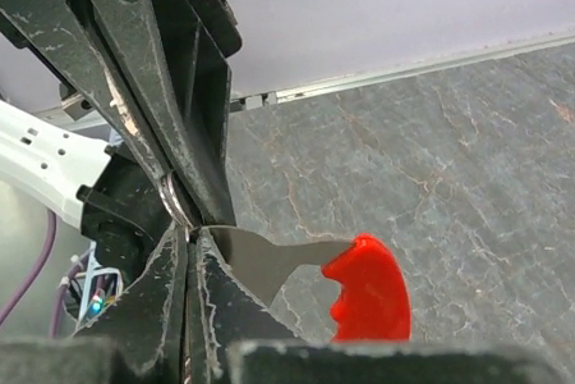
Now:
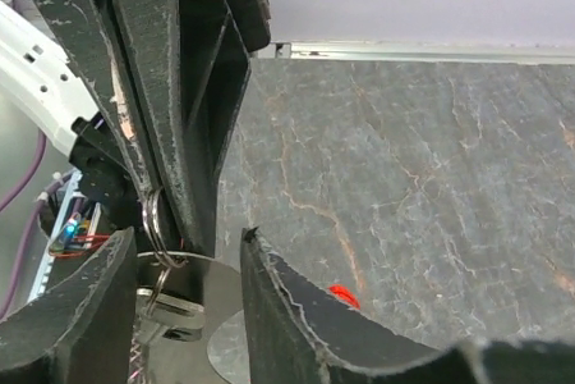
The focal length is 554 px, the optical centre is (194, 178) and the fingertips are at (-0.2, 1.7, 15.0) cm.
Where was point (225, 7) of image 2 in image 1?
[194, 15]
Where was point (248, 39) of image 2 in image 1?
[222, 44]
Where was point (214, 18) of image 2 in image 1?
[187, 28]
